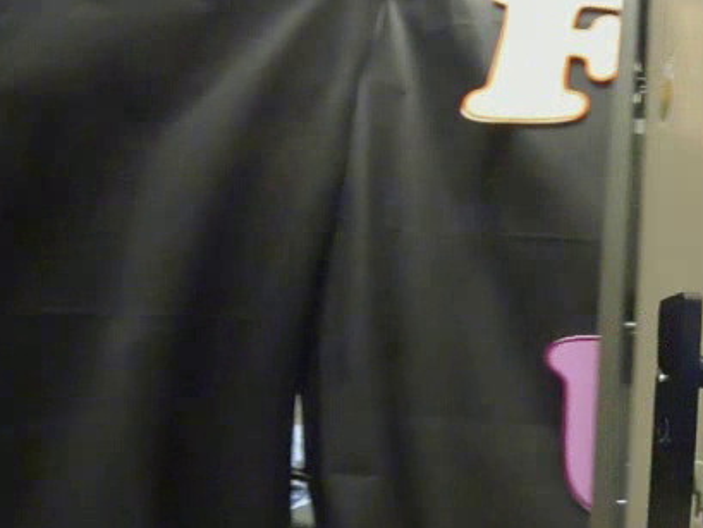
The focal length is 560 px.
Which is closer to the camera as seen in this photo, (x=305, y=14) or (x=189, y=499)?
(x=189, y=499)

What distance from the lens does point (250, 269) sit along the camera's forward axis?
657 mm

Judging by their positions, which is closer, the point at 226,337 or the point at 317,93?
the point at 226,337

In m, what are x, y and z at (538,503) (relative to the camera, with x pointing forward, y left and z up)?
(0.608, -0.220, -0.345)

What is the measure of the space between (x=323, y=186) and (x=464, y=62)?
0.958 ft

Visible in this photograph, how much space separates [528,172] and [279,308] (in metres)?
0.372

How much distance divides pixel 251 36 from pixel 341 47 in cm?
19.4

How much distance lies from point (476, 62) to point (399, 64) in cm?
12.6

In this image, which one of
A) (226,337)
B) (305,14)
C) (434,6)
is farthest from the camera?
(434,6)

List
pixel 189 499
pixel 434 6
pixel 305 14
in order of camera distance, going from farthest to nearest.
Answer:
1. pixel 434 6
2. pixel 305 14
3. pixel 189 499

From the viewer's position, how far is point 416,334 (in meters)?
0.729

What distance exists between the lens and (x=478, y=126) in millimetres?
744

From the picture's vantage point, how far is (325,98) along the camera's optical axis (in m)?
0.771

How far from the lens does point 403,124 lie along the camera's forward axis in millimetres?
806

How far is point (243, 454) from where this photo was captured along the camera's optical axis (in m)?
0.613

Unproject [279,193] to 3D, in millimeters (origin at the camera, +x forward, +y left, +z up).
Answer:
(698, 97, 100)

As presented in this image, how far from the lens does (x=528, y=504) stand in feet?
2.016

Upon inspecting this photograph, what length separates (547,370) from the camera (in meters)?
0.632

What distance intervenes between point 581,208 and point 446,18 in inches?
17.67

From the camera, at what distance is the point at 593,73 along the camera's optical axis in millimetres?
684

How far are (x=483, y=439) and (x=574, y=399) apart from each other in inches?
5.32

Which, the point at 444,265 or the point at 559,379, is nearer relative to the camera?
the point at 559,379

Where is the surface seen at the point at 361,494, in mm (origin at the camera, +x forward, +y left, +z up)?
(680, 7, -336)
